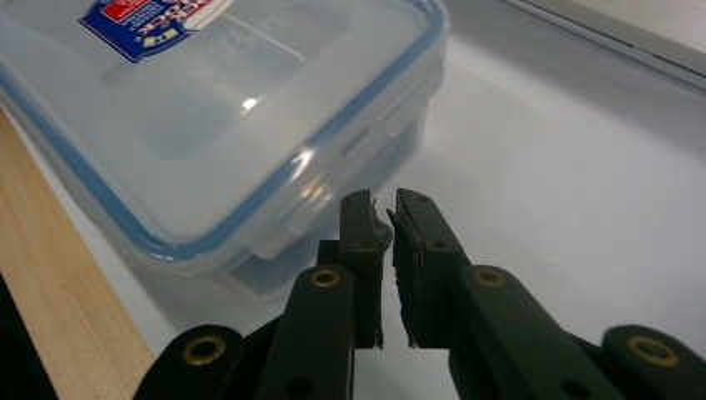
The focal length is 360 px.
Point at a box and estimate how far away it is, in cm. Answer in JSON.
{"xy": [207, 107], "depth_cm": 11.4}
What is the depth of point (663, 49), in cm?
17.4
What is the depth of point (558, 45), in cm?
19.7
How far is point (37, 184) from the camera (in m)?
0.195
